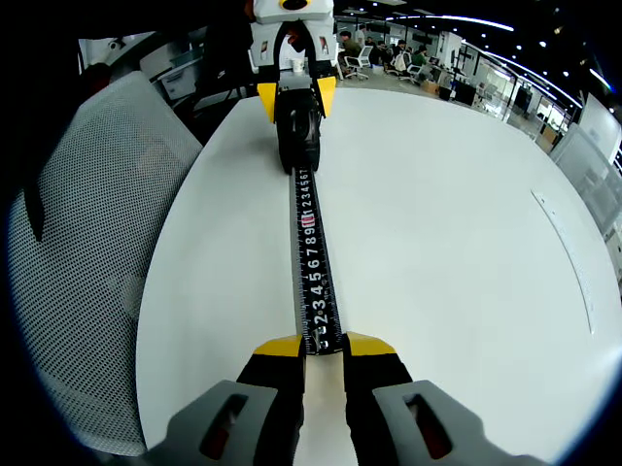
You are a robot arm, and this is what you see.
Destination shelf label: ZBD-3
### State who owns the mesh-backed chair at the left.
The photo doesn't show who owns the chair, so I can't tell.

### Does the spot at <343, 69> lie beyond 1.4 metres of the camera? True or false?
true

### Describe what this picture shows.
Two grippers with yellow parts hold a black measuring tape stretched out over a white table, with an office in the background.

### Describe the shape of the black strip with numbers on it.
Long, narrow and straight

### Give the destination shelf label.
ZBD-3

